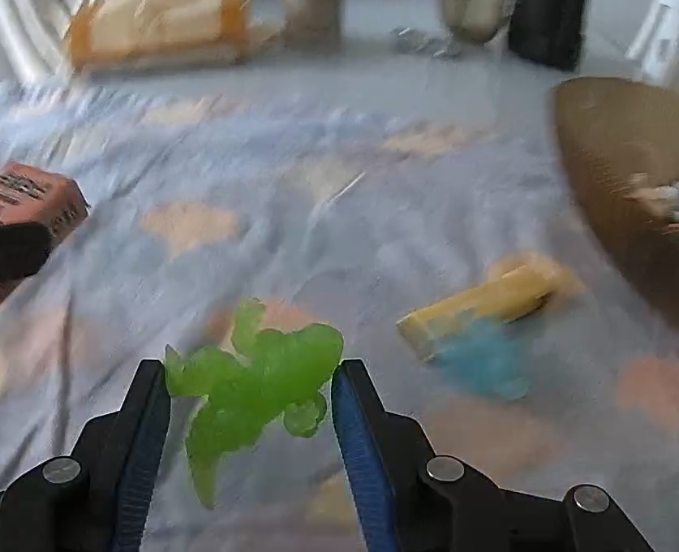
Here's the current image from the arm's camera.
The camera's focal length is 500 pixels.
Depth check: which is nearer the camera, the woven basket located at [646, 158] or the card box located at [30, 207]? the card box
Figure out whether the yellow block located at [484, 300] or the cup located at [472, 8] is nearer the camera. the yellow block
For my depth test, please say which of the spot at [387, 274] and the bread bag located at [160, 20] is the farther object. the bread bag located at [160, 20]
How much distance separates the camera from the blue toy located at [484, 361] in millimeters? roughly 187 mm
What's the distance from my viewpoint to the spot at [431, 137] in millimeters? roughly 361 mm
